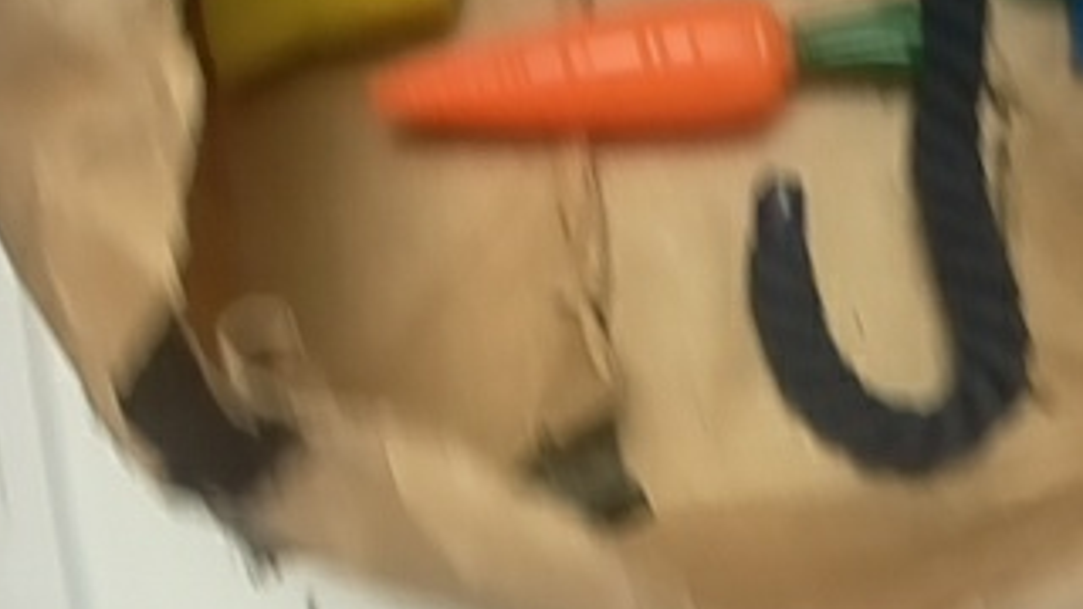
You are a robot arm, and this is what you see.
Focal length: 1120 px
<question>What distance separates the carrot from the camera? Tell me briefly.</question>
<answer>I'd say 24.8 centimeters.</answer>
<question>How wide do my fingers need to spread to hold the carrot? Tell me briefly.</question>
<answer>2.7 centimeters wide.</answer>
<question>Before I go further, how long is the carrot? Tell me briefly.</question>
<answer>Approximately 9.5 centimeters.</answer>
